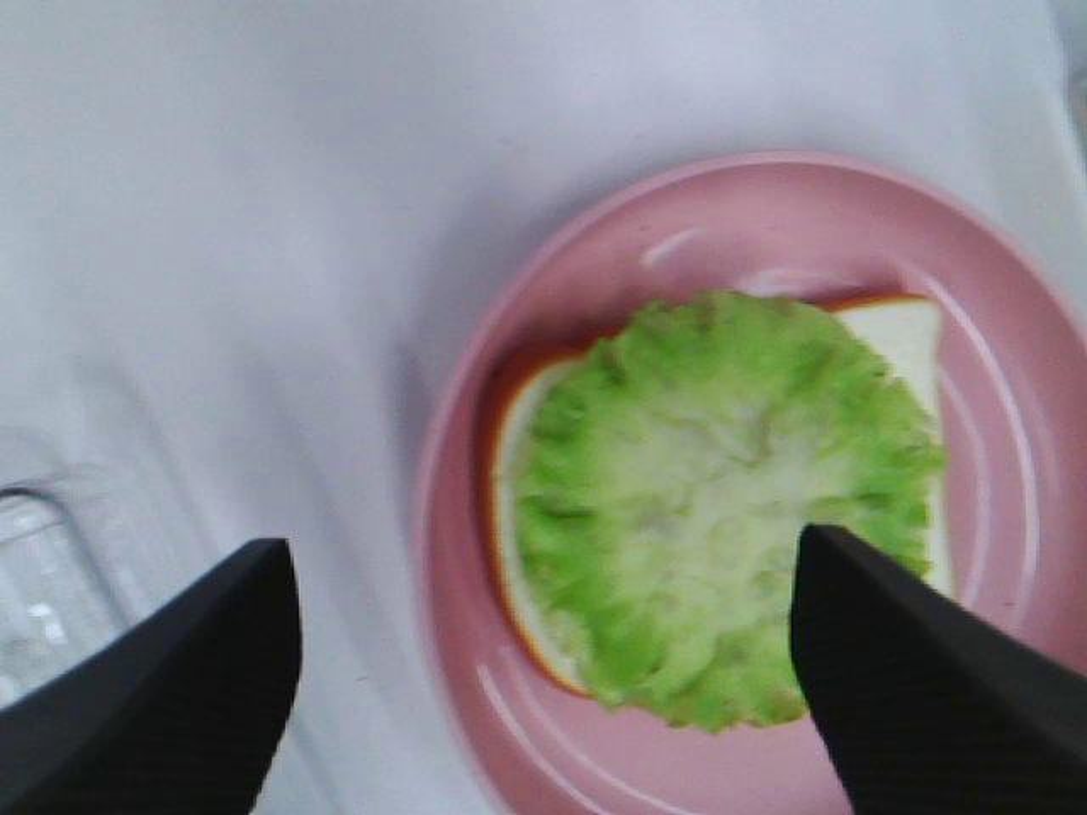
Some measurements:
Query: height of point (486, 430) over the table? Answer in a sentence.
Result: Its height is 1.9 cm.
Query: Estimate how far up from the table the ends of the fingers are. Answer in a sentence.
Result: The drop is 11.2 cm.
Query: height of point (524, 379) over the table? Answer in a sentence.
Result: It's 2.3 cm up.
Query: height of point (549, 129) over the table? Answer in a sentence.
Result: It's 0.0 cm up.
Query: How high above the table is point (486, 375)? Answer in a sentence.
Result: Its height is 2.0 cm.
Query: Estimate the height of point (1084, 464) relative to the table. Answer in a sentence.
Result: Its height is 3.0 cm.
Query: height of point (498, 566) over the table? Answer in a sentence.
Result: It's 2.4 cm up.
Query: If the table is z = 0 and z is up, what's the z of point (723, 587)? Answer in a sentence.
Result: Its height is 3.2 cm.
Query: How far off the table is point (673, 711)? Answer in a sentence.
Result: Its height is 3.2 cm.
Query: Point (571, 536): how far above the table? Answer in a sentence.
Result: Its height is 3.1 cm.
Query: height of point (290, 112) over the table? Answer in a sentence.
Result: It's 0.0 cm up.
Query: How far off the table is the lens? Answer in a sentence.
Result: The camera is at 22.7 cm.
